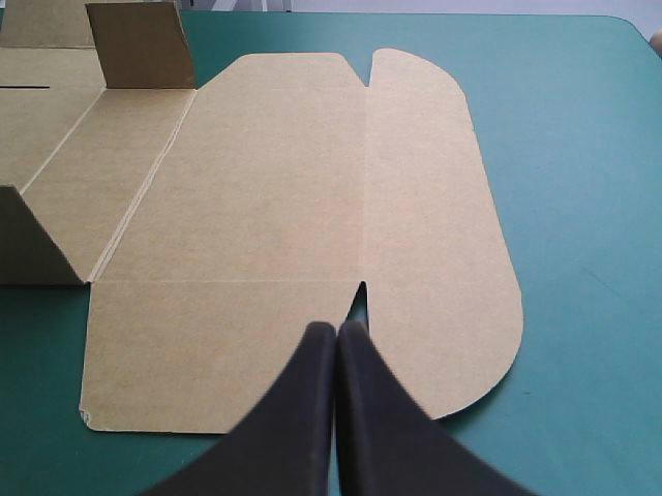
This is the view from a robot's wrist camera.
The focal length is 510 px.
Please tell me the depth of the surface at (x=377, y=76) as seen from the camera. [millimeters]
567 mm
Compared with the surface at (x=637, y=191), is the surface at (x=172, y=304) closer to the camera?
yes
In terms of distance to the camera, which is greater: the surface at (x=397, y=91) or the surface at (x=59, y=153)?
the surface at (x=397, y=91)
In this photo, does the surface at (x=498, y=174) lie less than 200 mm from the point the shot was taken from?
no
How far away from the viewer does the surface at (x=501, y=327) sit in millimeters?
313 mm
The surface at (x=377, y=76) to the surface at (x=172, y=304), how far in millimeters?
356 mm
